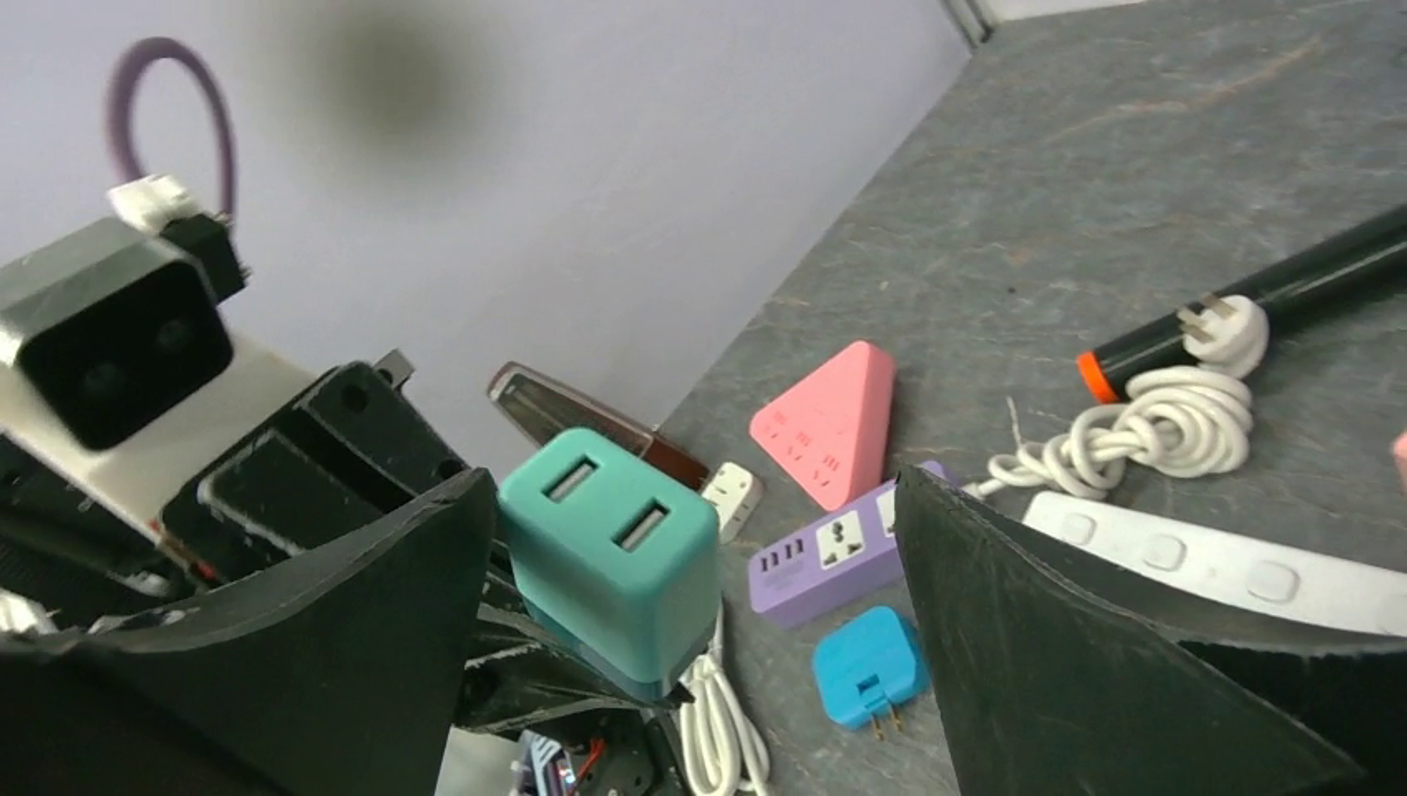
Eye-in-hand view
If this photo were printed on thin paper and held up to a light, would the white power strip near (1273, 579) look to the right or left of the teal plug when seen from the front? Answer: Right
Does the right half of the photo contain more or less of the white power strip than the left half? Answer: More
